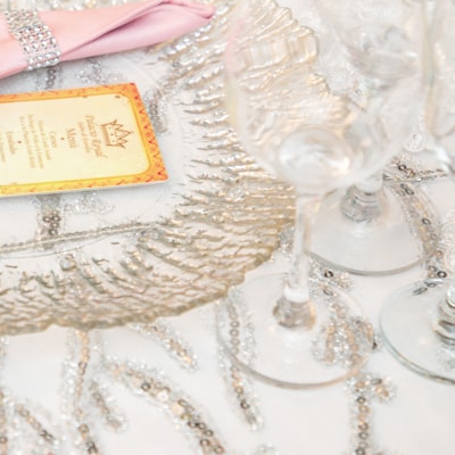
Query: Tell me the distance from the viewpoint to the wine glass located at column 321, row 113.
Result: Depth: 87.3 cm.
Query: What distance separates the glass base located at column 297, row 344 from the camera?
Result: Its depth is about 90.9 cm.
Query: What distance separates the textured glass plate located at column 27, row 231 from the camera?
Result: Somewhere near 93.3 cm.
Query: Say the depth of point column 304, row 123.
Result: Looks like 87.0 cm.
